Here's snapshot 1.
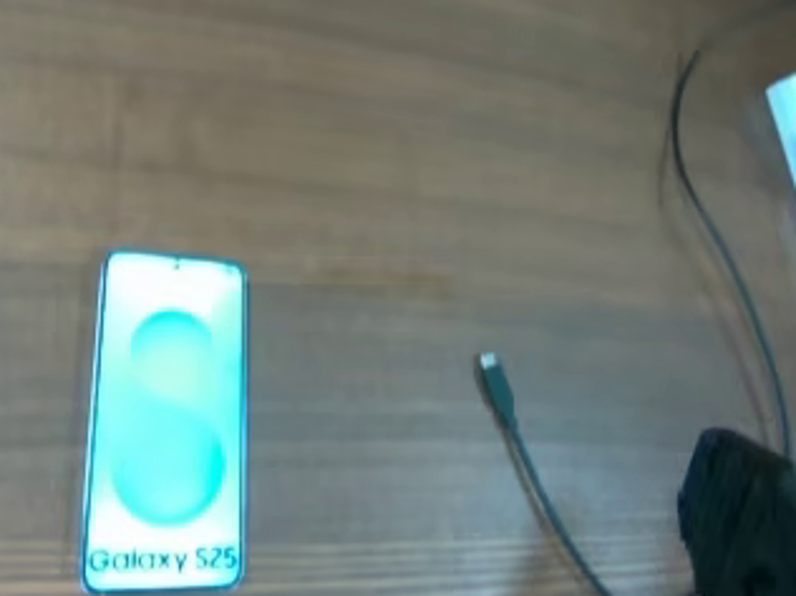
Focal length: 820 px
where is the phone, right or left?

left

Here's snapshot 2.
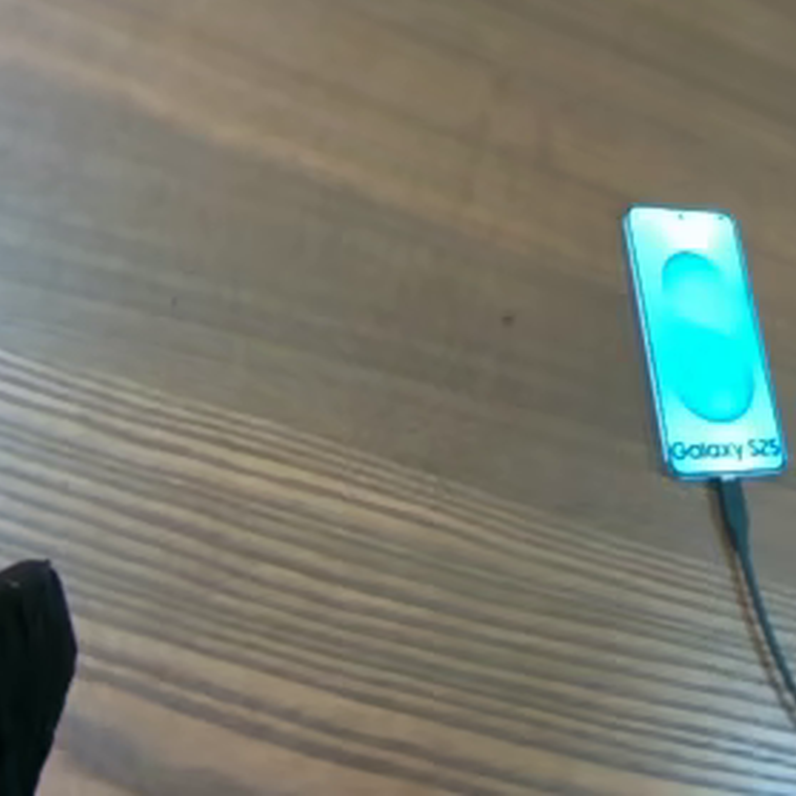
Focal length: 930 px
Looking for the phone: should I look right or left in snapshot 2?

right

